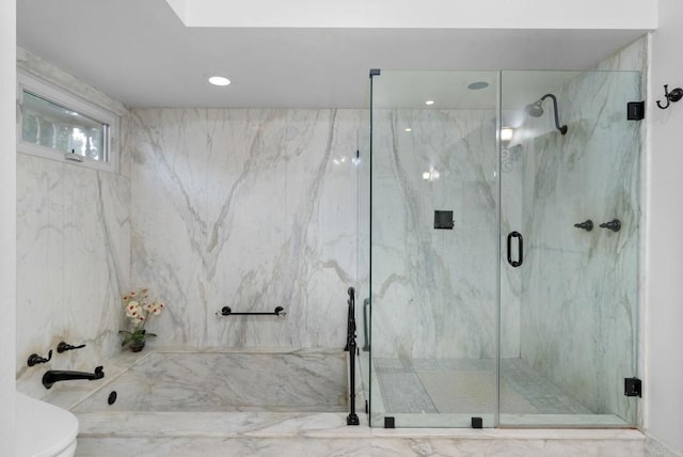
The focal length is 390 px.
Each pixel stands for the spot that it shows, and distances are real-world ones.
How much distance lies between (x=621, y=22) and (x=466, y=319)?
1.50 m

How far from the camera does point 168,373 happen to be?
2.72 metres

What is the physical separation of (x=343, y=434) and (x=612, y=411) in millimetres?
1331

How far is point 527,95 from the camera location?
193 centimetres

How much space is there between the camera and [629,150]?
1865 millimetres

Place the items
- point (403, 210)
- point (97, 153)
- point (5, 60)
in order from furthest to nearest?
point (97, 153)
point (403, 210)
point (5, 60)

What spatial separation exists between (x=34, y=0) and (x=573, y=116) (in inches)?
96.3

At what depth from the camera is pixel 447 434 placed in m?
1.76

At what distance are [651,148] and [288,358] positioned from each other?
2.43 meters

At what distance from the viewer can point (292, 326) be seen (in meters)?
2.90

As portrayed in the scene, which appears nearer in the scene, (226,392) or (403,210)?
(403,210)

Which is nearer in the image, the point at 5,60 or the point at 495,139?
the point at 5,60

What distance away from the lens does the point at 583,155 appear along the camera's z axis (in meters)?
2.02

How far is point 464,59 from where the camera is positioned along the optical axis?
2020 mm

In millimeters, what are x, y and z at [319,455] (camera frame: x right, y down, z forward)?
(-97, 1002, 1711)

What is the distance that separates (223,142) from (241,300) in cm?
119

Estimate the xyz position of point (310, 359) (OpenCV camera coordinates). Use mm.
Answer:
(-226, 940, 2783)

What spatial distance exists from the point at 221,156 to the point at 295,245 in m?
0.86

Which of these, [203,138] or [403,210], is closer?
[403,210]

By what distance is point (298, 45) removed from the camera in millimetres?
1850

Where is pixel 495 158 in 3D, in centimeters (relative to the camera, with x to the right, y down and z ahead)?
(75, -34, 190)

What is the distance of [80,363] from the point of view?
2.32m

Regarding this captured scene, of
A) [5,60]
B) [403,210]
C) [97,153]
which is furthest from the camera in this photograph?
[97,153]
